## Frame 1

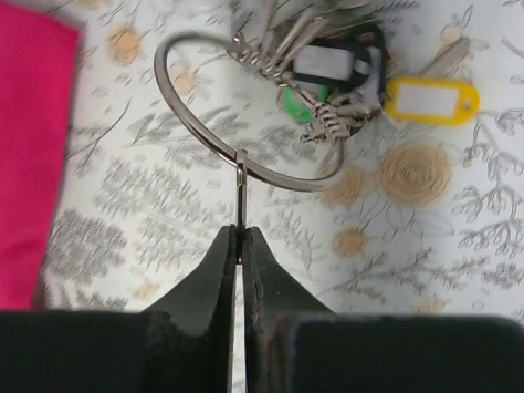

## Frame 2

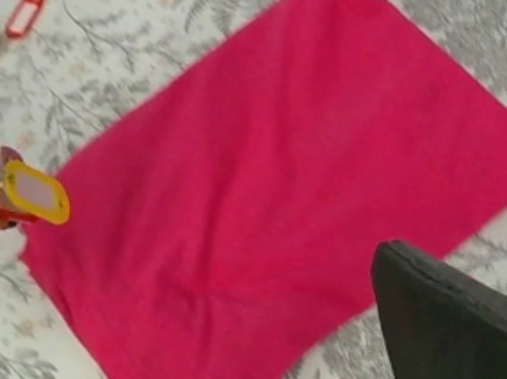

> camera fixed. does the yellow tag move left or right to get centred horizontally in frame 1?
left
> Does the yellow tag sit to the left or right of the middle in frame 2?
left
